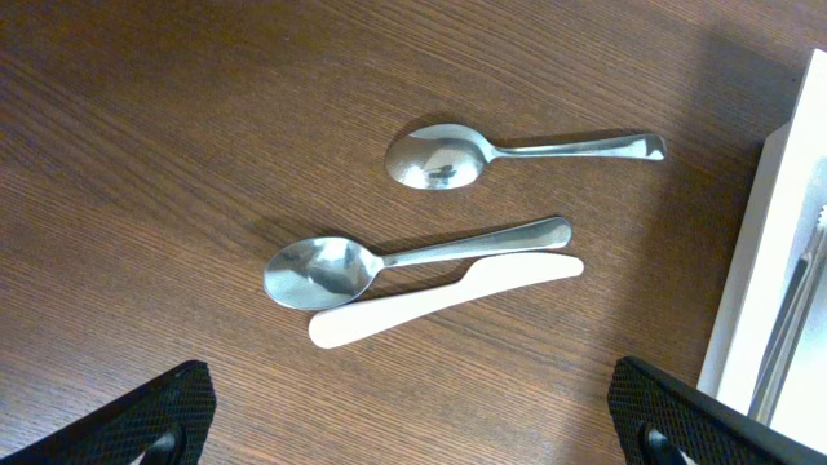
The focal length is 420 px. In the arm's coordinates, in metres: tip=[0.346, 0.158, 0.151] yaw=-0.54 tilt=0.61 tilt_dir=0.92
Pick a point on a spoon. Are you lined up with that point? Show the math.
Spoon: pixel (437, 159)
Going straight down, the gripper lands at: (391, 329)
Gap right in the image: about 0.026 m
Gap up in the image: about 0.106 m
Image right, in the arm's axes = (cos(yaw), sin(yaw)) = (cos(-0.54), sin(-0.54)) = (0.858, -0.514)
Image up, in the arm's axes = (-sin(yaw), cos(yaw)) = (0.514, 0.858)
Move = gap right * image right + gap up * image up = 0.026 * (0.858, -0.514) + 0.106 * (0.514, 0.858) = (0.077, 0.078) m
Goal = tip + move = (0.346, 0.158) + (0.077, 0.078) = (0.423, 0.236) m
Distance to move = sqrt(0.077^2 + 0.078^2) = 0.110 m
Lined up (within 0.02 m)? 0.110 >= 0.02, so no
